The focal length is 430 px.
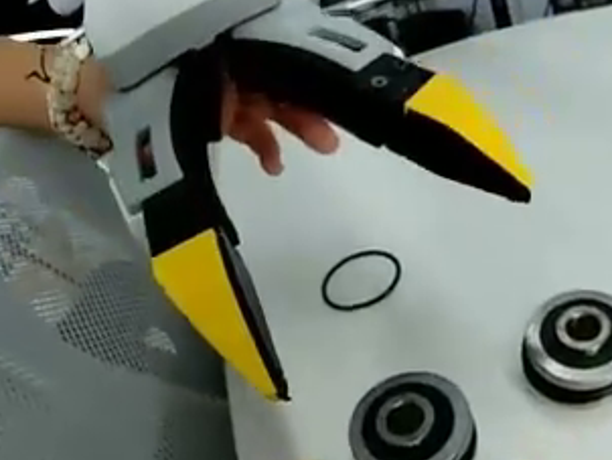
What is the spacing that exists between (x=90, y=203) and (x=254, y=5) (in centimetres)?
18.2

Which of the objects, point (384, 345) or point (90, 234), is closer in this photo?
point (384, 345)

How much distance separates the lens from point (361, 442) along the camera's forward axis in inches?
4.97

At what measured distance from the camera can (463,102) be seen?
0.410 ft

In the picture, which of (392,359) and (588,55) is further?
(588,55)

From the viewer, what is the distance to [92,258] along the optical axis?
0.24m

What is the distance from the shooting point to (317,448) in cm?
15.0

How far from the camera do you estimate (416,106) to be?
12.6cm

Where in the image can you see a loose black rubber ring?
(361, 278)

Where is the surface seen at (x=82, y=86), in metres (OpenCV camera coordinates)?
(-0.120, -0.073, 0.193)

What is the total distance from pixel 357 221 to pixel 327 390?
121mm

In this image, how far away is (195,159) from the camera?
148 mm

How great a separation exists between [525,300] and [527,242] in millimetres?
40

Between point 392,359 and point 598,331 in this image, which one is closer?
point 598,331

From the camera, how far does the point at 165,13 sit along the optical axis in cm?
13.4

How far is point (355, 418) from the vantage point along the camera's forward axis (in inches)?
5.31

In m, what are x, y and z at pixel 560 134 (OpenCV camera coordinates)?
(0.173, -0.071, 0.256)

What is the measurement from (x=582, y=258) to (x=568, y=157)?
99 millimetres
